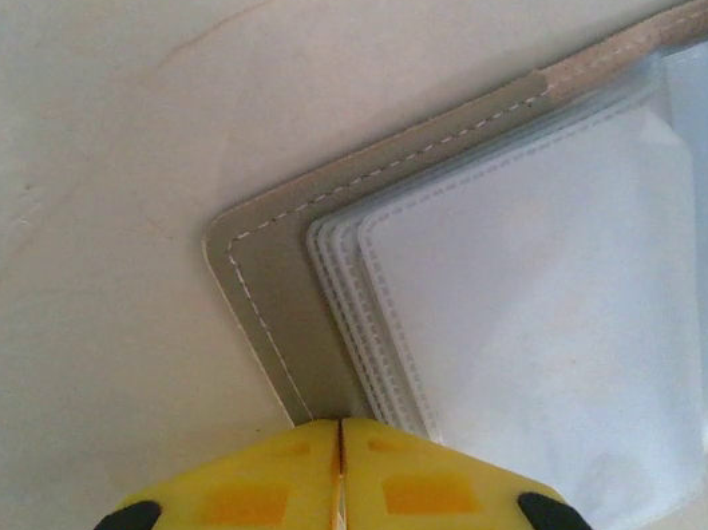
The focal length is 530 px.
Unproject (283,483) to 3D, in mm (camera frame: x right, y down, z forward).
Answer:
(-9, 29, 70)

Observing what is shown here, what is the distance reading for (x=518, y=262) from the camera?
8.7cm

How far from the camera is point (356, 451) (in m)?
0.077

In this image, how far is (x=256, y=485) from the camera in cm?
7.0

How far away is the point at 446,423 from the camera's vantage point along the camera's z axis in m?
0.092

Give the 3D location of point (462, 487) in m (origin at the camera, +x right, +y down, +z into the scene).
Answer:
(0.014, 0.029, 0.069)

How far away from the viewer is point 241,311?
0.080 meters

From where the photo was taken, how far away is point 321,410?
9.0cm

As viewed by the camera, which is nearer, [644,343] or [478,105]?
[478,105]

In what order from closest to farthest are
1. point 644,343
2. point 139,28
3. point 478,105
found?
point 139,28 → point 478,105 → point 644,343

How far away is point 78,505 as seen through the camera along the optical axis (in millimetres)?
81

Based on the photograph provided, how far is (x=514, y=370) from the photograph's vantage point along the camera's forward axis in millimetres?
93

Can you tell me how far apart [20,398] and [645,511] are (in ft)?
0.420

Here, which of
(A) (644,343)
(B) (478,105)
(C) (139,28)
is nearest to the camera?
(C) (139,28)

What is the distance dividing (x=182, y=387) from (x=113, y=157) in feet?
0.120

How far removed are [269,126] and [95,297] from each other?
1.34 inches

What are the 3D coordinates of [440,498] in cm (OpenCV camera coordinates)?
(1.2, 3.1, 7.2)

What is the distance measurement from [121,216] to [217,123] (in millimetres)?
18

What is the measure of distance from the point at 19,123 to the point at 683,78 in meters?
0.104

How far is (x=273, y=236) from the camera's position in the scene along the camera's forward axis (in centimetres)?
7.7

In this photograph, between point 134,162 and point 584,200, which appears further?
point 584,200

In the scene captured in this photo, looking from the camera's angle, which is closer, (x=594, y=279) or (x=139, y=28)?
(x=139, y=28)
